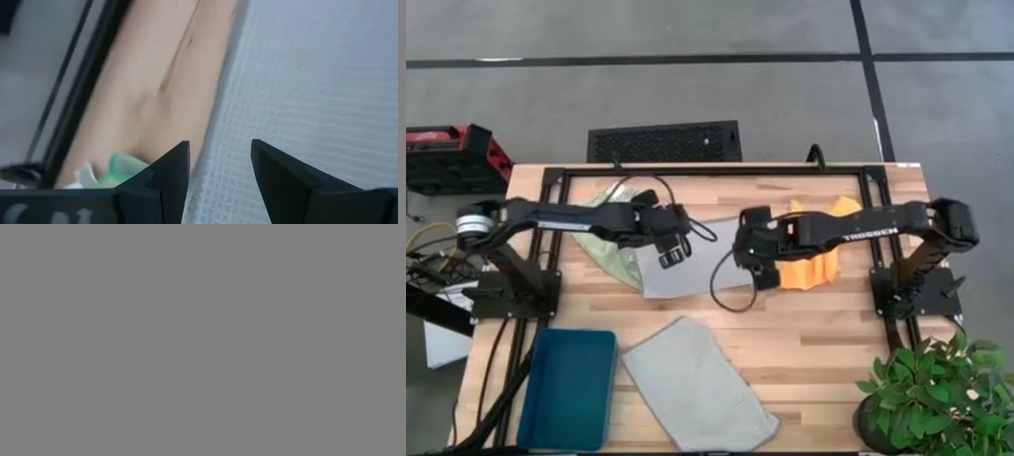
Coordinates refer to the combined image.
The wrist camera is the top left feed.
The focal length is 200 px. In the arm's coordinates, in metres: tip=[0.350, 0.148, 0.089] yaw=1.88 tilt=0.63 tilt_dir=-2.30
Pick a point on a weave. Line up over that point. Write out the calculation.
Weave: pixel (305, 74)
Going straight down, the gripper lands at: (244, 150)
Error right in the picture ≈ 0.058 m
Error up in the picture ≈ 0.066 m
Picture right, in the arm's axes = (cos(yaw), sin(yaw)) = (cos(1.88), sin(1.88)) = (-0.304, 0.953)
Picture up, in the arm's axes = (-sin(yaw), cos(yaw)) = (-0.953, -0.304)
Move = error right · picture right + error up · picture up = 0.058 · (-0.304, 0.953) + 0.066 · (-0.953, -0.304) = (-0.081, 0.035) m
Goal = tip + move = (0.350, 0.148) + (-0.081, 0.035) = (0.269, 0.183) m
Distance to move = √((-0.081)² + 0.035²) = 0.088 m
Lined up already (within 0.02 m)? 0.088 ≥ 0.02, so no
